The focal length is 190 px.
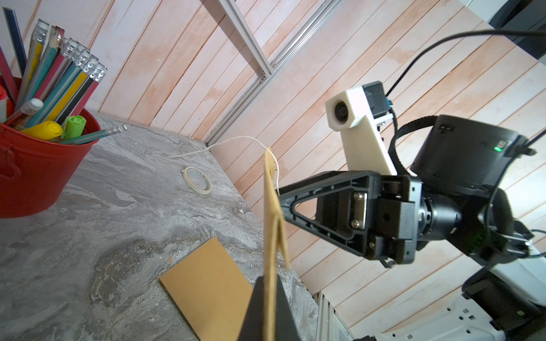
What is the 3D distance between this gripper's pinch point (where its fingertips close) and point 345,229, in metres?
0.09

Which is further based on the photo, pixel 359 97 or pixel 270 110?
pixel 270 110

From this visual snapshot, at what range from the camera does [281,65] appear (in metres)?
0.74

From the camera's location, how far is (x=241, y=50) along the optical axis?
618 mm

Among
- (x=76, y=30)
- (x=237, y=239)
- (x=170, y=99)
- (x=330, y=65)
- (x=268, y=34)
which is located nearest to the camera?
(x=76, y=30)

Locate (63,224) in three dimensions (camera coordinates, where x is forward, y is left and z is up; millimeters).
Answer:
(247, 265, -61)

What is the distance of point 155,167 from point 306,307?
547 millimetres

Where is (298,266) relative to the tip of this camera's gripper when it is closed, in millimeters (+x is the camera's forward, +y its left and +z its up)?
(641, -116, -281)

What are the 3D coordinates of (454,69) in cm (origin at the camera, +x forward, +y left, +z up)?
(59.7, -58.4, 30.7)

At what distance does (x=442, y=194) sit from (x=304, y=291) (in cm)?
55.0

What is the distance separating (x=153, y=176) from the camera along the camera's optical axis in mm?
429

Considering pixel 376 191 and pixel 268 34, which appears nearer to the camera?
pixel 376 191

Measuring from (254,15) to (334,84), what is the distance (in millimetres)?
341

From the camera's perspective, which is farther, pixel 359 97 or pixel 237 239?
pixel 237 239

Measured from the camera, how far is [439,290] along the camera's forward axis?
1.984 ft

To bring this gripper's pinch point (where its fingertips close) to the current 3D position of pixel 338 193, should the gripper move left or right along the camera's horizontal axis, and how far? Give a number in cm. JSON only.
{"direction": "right", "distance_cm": 6.0}

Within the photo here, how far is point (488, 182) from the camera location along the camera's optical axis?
0.16 metres

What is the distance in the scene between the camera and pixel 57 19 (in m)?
0.32

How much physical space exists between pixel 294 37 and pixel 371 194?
0.74m

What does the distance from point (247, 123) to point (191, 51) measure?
1.090 ft

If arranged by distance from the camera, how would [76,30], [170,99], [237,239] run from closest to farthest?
[76,30]
[237,239]
[170,99]

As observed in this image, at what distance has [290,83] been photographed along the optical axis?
2.455 feet

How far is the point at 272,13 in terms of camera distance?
0.59m

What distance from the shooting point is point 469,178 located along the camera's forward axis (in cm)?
16.2

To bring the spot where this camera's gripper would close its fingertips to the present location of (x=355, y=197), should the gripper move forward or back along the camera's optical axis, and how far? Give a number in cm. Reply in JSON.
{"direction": "forward", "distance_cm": 6.1}

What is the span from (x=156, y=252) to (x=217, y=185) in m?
0.32

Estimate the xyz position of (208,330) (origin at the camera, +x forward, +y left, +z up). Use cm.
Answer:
(29.8, 9.3, -22.8)
